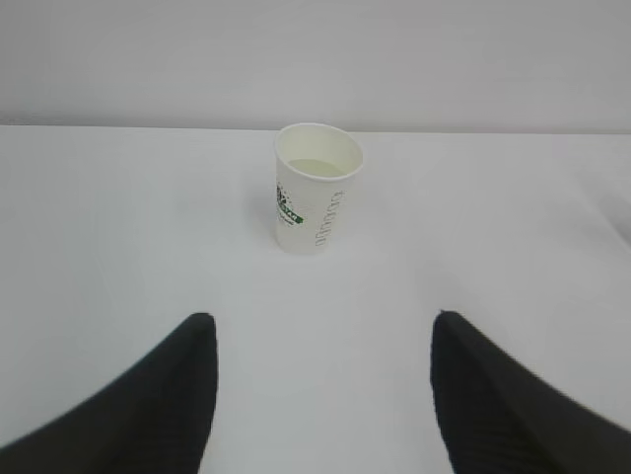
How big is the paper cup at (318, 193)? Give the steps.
Real size ≈ 12.8 cm
Opposite edges: (318, 123), (318, 252)
Apparent size = 252 - 123 = 129 px
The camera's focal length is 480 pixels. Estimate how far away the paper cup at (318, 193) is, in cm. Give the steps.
Distance from the camera = focal length × real size / apparent size = 480 × 12.8 / 129 = 47.6 cm
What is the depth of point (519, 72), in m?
0.671
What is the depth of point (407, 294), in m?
0.475
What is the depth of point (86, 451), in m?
0.066
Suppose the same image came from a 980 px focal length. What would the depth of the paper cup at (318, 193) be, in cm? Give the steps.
Distance from the camera = focal length × real size / apparent size = 980 × 12.8 / 129 = 97.2 cm
